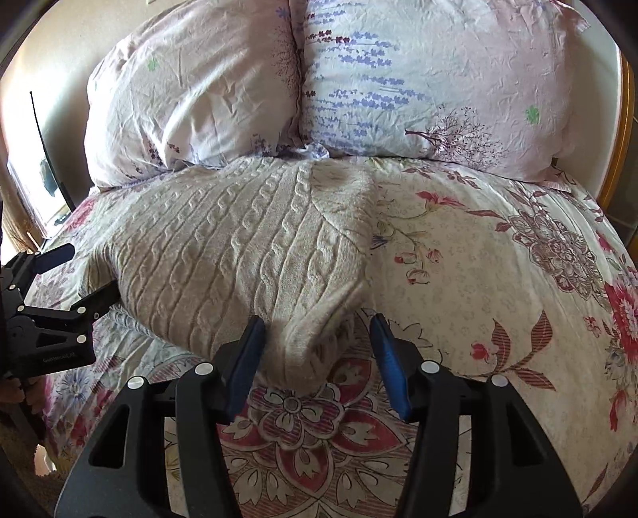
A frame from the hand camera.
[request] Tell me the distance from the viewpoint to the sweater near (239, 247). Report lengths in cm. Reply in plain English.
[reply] Roughly 14.0 centimetres.
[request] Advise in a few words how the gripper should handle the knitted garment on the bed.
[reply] Grip gently, avoid snagging
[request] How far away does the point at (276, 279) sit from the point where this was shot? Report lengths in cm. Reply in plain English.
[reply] It's about 12.2 centimetres away.
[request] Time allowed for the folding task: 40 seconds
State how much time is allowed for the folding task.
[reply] 40 seconds
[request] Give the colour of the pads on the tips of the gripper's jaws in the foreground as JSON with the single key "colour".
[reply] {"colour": "blue"}
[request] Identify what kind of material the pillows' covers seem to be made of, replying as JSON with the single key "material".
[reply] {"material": "fabric"}
